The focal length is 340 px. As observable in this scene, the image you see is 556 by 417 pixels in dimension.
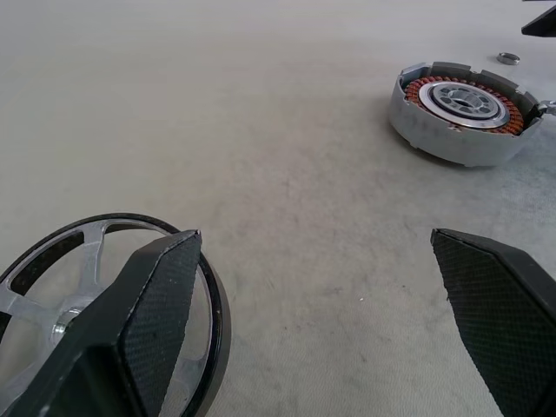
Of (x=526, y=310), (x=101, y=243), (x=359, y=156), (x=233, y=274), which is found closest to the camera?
(x=526, y=310)

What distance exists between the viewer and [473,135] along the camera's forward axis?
0.15m

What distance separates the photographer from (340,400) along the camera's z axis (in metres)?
0.09

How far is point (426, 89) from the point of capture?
0.18 metres

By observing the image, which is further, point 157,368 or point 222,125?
point 222,125

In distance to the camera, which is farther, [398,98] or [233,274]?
[398,98]

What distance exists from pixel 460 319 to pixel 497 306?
1.7cm

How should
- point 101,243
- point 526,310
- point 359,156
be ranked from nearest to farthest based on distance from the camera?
point 526,310 < point 101,243 < point 359,156

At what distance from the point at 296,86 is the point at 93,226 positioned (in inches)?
6.10

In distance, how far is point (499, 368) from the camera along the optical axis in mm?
69

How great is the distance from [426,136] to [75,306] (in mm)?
158

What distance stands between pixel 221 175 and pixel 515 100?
0.528 feet

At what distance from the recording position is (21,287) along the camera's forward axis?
0.306 feet

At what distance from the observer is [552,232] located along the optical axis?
13.6 cm

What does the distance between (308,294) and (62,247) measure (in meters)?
0.08

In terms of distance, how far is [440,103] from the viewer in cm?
16.9

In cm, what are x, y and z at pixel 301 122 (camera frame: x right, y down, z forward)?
(1.2, -4.8, 18.3)

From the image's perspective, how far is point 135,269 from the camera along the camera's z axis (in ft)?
0.22

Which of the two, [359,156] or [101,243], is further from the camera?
[359,156]

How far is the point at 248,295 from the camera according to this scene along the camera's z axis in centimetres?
11.4

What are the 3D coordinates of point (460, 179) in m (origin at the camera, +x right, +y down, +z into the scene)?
(0.086, -0.015, 0.160)

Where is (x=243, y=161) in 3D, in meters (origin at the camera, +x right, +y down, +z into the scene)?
(-0.017, -0.024, 0.161)

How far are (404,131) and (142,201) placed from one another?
0.13 metres
